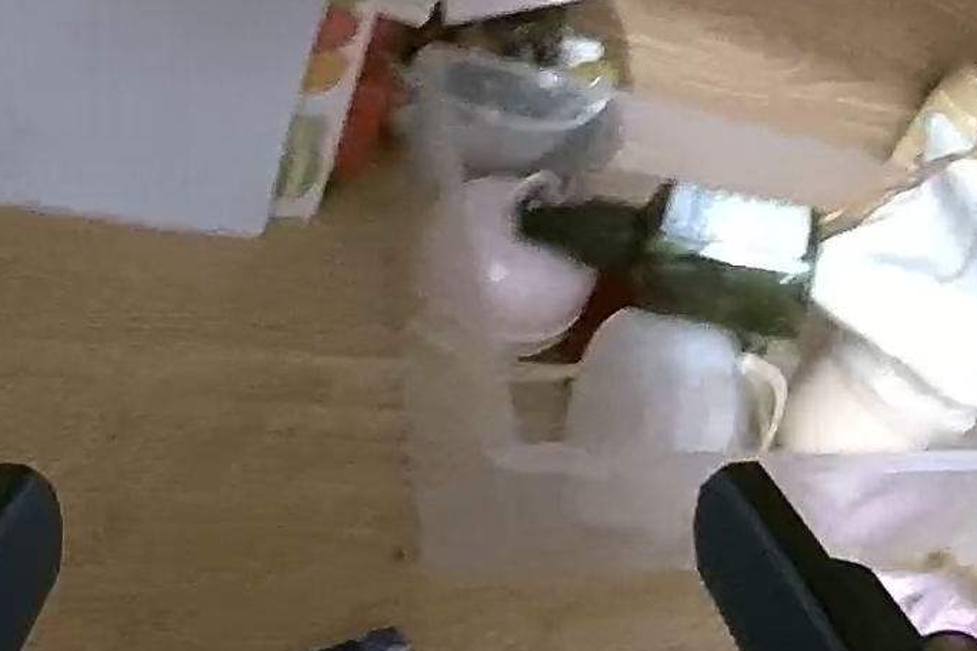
Q: Which horizontal direction does the dark green bottle take toward the white drawstring pouch in this image, right or left?
A: right
Q: Is the dark green bottle narrow enough to grasp if the fingers open to 2.5in? True or false?
A: true
